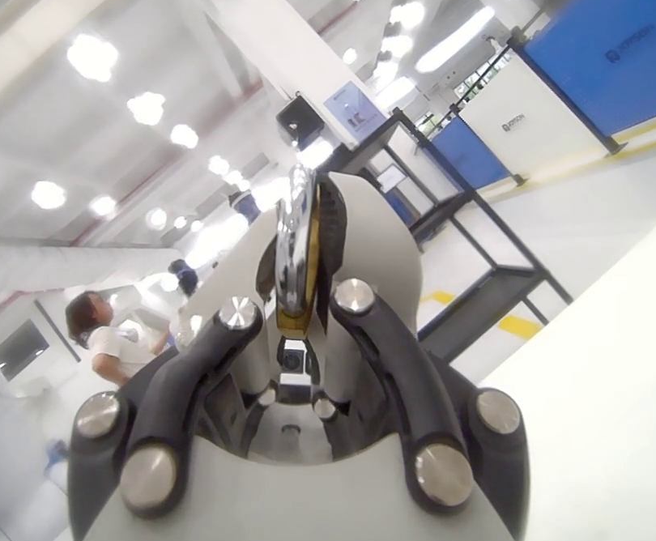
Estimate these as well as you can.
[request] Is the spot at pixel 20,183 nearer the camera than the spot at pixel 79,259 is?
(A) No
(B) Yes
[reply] (B)
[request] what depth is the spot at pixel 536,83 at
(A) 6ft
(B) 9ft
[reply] (B)
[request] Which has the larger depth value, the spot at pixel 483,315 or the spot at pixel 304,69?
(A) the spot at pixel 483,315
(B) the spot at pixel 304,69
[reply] (B)
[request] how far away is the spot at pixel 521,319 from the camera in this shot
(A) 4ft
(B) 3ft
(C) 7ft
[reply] (C)
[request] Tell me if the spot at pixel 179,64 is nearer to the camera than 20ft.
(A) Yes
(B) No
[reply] (A)
